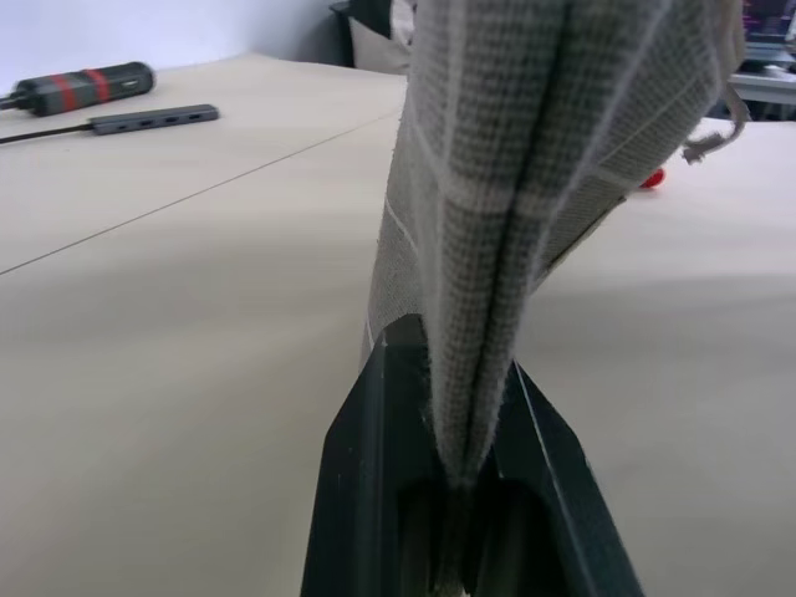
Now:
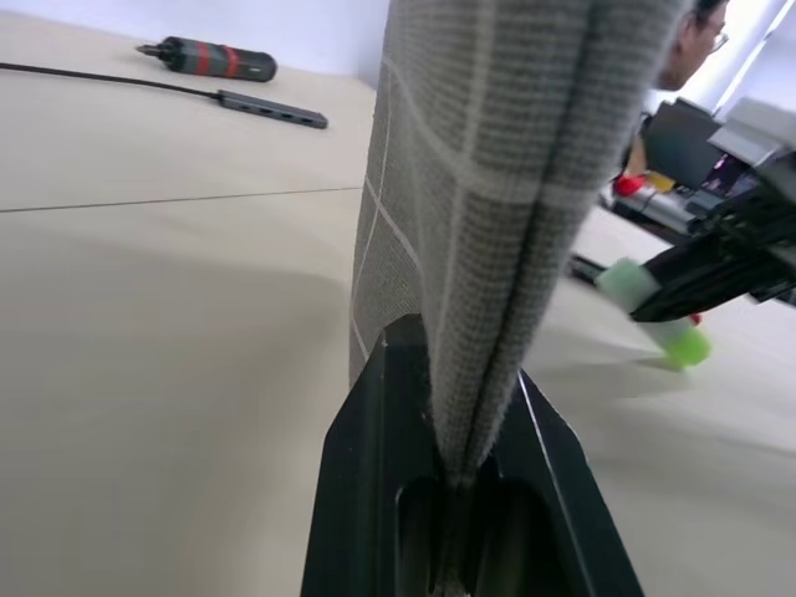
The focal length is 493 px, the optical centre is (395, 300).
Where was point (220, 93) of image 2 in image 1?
[91, 122]
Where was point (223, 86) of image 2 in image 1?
[95, 113]
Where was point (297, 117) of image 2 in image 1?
[183, 117]
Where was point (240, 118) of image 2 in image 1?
[120, 139]
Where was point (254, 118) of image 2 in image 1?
[135, 135]
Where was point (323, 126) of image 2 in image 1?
[216, 116]
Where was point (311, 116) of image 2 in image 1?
[198, 110]
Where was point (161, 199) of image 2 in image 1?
[23, 262]
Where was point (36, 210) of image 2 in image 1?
out of view
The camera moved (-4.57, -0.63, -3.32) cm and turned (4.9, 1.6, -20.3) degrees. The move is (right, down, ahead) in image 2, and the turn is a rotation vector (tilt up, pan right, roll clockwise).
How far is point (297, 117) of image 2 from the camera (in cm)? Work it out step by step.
Same point in image 1: (183, 117)
Lens distortion: small
Corrected for the turn = (183, 117) rotated by (-4.9, -1.6, 20.3) degrees = (242, 99)
Parallax in x = 242 - 297 = -55 px
Pixels from centre = 242 - 395 = -153 px
Depth = (focal length * move right - pixels from centre * move ahead) / parallax = (493 * (-4.57) - (-153) * (-3.32)) / (-55) = (-2253.01 - 507.96) / (-55) = -2760.97 / (-55) = 50.2 cm
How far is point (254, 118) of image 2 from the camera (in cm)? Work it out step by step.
Same point in image 1: (135, 135)
Lens distortion: small
Corrected for the turn = (135, 135) rotated by (-4.9, -1.6, 20.3) degrees = (191, 98)
Parallax in x = 191 - 254 = -63 px
Pixels from centre = 191 - 395 = -204 px
Depth = (focal length * move right - pixels from centre * move ahead) / parallax = (493 * (-4.57) - (-204) * (-3.32)) / (-63) = (-2253.01 - 677.28) / (-63) = -2930.29 / (-63) = 46.5 cm
